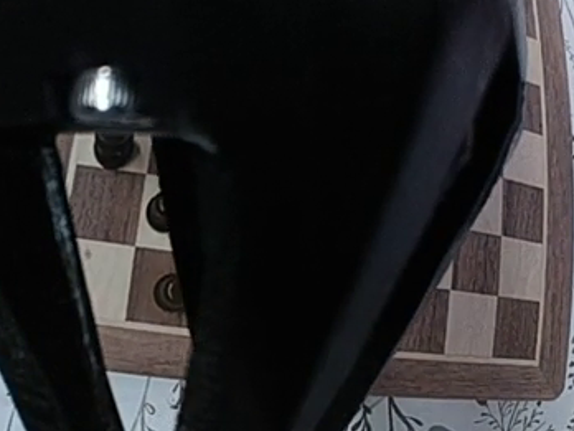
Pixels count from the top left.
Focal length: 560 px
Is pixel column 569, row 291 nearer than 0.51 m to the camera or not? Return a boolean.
true

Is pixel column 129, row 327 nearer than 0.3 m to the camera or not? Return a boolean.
true

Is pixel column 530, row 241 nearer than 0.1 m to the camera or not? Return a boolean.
false

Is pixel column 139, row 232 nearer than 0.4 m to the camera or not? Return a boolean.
true

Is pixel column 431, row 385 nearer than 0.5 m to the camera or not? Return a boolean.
true

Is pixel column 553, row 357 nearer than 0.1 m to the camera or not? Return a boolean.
false

